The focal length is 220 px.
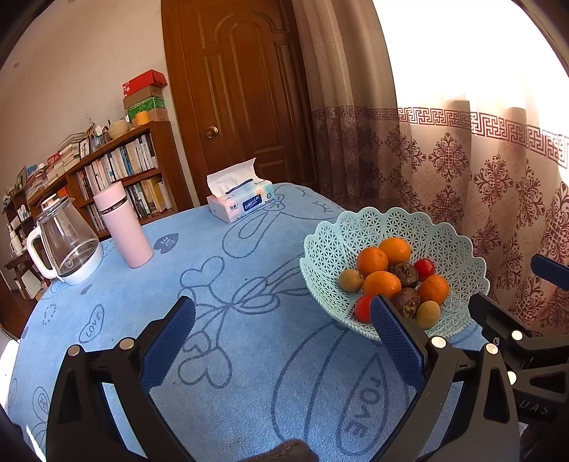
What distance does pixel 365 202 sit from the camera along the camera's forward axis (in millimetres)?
946

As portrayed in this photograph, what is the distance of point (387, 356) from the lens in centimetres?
16.2

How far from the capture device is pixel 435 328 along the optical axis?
15.5cm

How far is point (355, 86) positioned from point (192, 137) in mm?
952

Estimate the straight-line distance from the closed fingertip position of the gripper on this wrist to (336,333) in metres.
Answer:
0.11

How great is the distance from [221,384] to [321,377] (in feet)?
0.30

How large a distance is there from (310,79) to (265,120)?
1.281 ft

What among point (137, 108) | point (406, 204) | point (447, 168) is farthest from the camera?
point (137, 108)

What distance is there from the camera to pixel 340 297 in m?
0.23

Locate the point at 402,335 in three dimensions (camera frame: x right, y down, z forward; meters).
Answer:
(0.048, 0.040, 0.071)

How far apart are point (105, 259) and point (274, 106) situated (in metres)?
1.15

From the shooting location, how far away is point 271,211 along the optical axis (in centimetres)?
44.7

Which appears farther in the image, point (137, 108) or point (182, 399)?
point (137, 108)

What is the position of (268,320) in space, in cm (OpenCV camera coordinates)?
(-1.5, 9.4, 22.8)

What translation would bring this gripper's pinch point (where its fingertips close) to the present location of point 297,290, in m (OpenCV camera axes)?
(0.018, 0.033, 0.130)

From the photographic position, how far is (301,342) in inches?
7.77

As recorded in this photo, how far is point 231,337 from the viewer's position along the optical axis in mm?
213

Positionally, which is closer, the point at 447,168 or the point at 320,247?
the point at 320,247

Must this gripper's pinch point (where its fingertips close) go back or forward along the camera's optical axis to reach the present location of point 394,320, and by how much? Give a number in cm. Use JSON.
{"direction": "back", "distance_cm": 5.1}

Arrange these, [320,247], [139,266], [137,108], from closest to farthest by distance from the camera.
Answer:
[320,247]
[139,266]
[137,108]

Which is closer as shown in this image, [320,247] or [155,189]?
[320,247]

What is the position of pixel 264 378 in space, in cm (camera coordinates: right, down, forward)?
(-1.6, 13.2, 16.8)

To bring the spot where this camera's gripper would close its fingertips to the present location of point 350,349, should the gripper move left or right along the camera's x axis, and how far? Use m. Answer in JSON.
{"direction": "right", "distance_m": 0.064}

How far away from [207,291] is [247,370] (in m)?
0.13

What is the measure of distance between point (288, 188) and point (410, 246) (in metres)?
0.34

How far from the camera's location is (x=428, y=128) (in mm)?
452

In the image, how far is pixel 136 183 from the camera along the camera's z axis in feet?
3.52
